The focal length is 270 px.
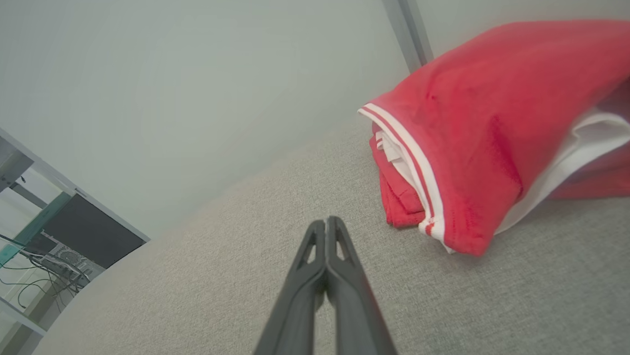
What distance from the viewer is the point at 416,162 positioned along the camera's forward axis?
0.202 meters

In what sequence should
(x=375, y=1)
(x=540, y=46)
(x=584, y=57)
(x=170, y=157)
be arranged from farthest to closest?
(x=170, y=157) → (x=375, y=1) → (x=540, y=46) → (x=584, y=57)

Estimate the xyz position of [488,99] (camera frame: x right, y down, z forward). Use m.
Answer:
(0.104, -0.047, 0.160)

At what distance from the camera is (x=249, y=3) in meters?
0.569

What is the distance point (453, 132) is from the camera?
183mm

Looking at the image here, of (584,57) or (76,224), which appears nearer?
(584,57)

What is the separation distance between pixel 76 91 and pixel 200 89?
0.279 m

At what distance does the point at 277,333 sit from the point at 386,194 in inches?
7.20

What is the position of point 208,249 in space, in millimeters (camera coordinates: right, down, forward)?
(-131, 89, 341)

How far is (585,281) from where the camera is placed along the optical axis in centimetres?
12.0

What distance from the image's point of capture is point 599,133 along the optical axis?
4.92 inches

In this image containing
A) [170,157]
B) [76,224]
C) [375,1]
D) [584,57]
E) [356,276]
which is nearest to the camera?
[356,276]

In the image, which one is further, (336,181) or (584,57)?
(336,181)

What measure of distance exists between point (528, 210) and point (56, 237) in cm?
139.7

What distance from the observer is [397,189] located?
21.5cm

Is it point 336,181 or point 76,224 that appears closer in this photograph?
point 336,181

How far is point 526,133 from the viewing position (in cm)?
13.6

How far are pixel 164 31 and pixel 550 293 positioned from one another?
0.732m

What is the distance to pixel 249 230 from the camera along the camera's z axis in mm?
316

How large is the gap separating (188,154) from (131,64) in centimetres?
24.3

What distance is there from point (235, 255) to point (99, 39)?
60.0 centimetres

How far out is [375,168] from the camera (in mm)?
268

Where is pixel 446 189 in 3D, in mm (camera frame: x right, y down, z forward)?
(85, 8, 174)
